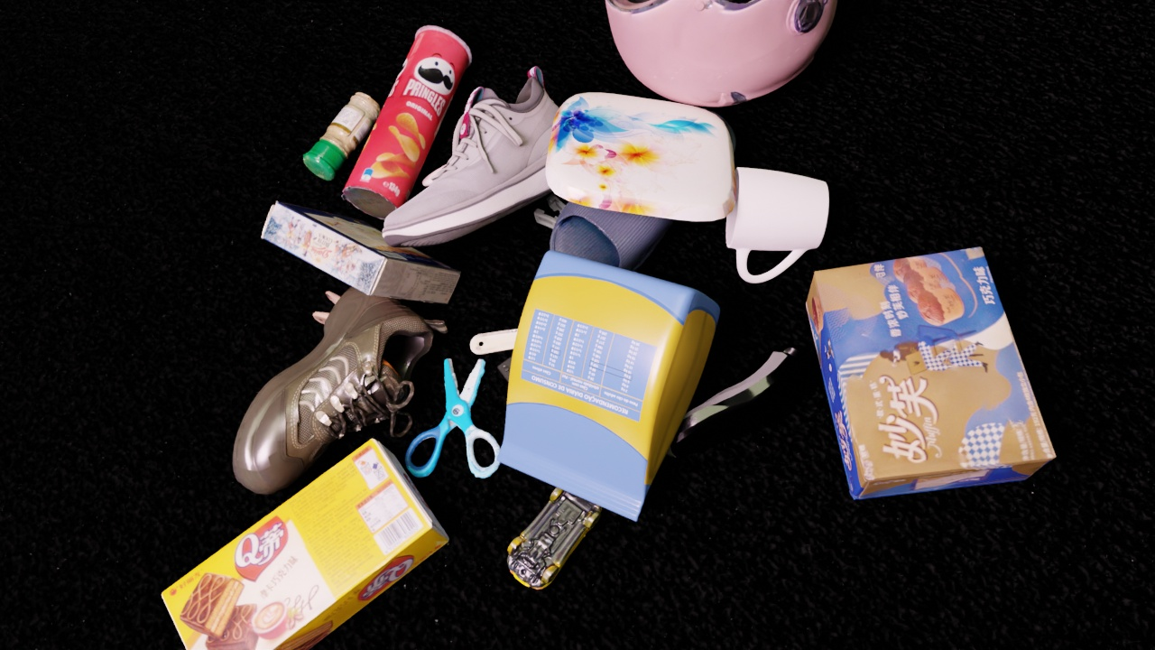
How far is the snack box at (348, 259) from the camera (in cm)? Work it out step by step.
Edge pixels: (269, 209), (448, 302)
Physical size parallel to the image plane ≈ 20.6 cm
Size in the image = sqrt((448 - 269)^2 + (302 - 209)^2) = 202 px
Focal length ≈ 830 px
Distance = focal length * physical size / size in the image = 830 * 20.6 / 202 = 84.6 cm
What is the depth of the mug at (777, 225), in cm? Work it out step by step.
Edge pixels: (762, 168), (762, 283)
Physical size parallel to the image plane ≈ 11.5 cm
Size in the image = 283 - 168 = 115 px
Distance = focal length * physical size / size in the image = 830 * 11.5 / 115 = 83.0 cm
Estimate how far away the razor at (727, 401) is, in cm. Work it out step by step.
Edge pixels: (676, 435), (799, 354)
Physical size parallel to the image plane ≈ 13.7 cm
Size in the image = sqrt((799 - 676)^2 + (435 - 354)^2) = 147 px
Distance = focal length * physical size / size in the image = 830 * 13.7 / 147 = 77.4 cm
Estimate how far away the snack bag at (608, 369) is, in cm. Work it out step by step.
Edge pixels: (635, 271), (557, 488)
Physical size parallel to the image plane ≈ 20.9 cm
Size in the image = sqrt((635 - 557)^2 + (488 - 271)^2) = 231 px
Distance = focal length * physical size / size in the image = 830 * 20.9 / 231 = 75.1 cm
